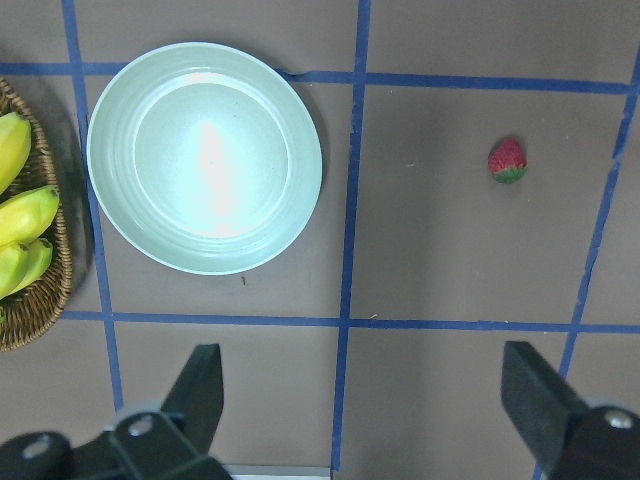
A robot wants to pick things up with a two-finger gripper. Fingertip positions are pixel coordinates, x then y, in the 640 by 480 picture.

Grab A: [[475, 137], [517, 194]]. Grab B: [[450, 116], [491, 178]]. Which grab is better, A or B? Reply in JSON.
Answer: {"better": "A", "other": "finger_hits_object"}

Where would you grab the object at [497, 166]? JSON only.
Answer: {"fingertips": [[486, 188], [521, 131]]}

